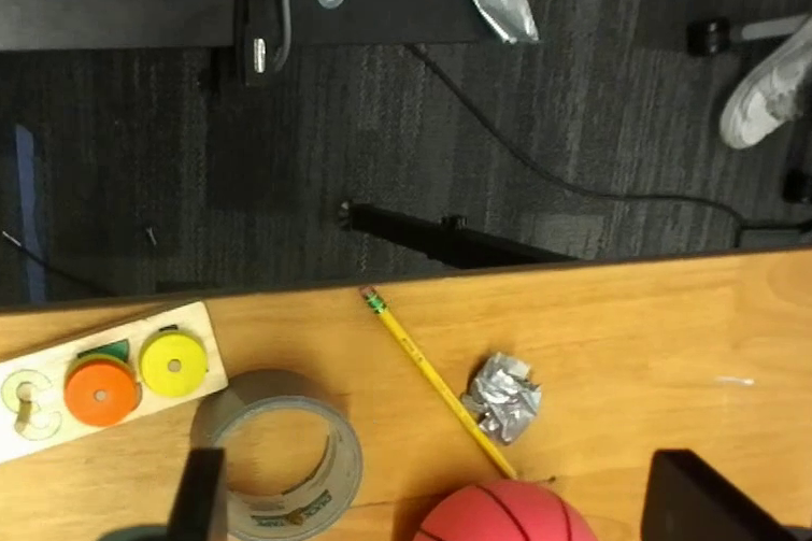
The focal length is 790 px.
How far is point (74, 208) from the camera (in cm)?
137.4
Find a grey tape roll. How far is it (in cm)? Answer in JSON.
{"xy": [274, 521], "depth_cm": 45.7}
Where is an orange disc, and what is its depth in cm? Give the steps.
Pixel: (102, 388)
Edges: (65, 391), (138, 391)
Size in the image = 138 − 65 = 73 px
Actual size ≈ 3.6 cm
Depth = focal length × actual size ÷ size in the image = 790 × 3.6 ÷ 73 = 39.0 cm
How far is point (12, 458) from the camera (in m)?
0.439
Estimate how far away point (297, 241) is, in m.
1.490
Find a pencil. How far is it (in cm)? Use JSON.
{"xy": [370, 295], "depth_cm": 45.4}
